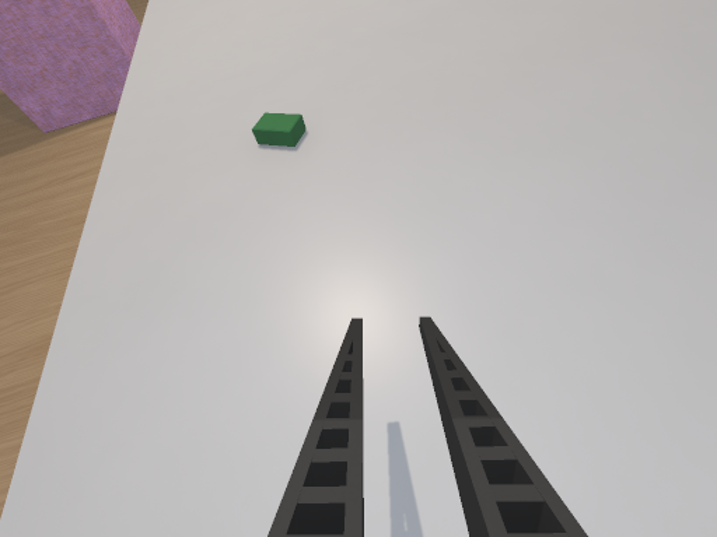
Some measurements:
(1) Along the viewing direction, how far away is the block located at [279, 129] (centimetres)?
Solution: 30.5 centimeters
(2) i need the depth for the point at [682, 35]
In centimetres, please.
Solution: 32.1 centimeters
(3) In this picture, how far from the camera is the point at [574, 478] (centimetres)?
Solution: 14.4 centimeters
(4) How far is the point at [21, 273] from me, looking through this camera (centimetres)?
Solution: 126.0 centimeters
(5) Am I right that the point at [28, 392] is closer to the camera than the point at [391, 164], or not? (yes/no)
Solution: no
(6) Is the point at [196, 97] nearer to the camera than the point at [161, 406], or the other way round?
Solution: the point at [161, 406]
